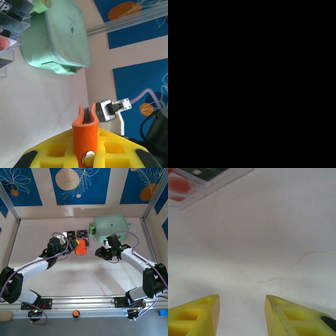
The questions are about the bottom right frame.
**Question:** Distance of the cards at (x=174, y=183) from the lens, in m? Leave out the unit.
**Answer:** 0.228

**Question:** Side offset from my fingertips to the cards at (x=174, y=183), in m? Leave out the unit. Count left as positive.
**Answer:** 0.113

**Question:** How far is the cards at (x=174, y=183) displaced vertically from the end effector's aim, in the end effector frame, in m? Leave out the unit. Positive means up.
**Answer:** 0.072

